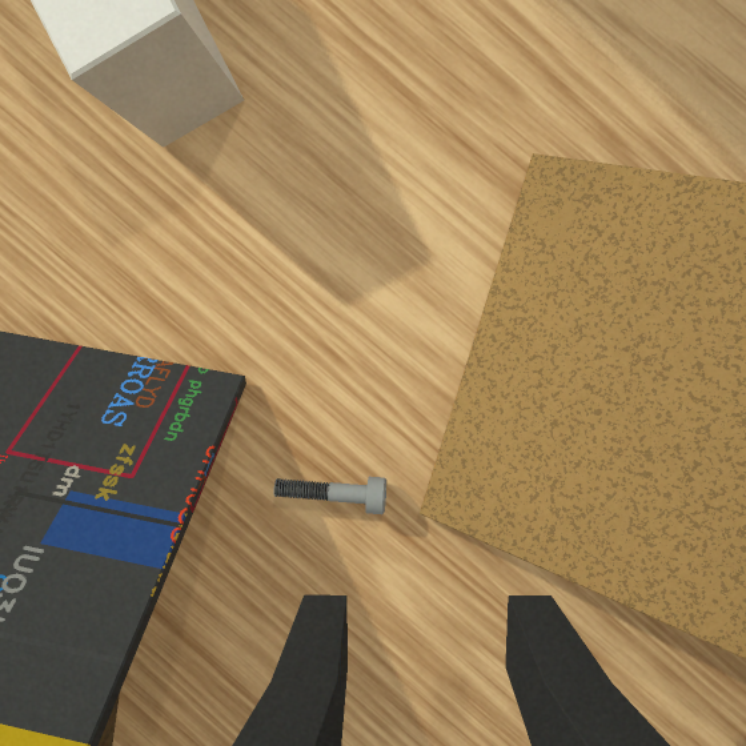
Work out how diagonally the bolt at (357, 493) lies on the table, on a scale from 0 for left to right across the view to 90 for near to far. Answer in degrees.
Around 3°.
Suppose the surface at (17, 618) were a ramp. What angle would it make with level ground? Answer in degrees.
Around 43°.
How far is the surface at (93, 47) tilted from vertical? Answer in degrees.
Around 90°.
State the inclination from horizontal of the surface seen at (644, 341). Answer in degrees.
Around 21°.
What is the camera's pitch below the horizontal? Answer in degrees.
Around 84°.
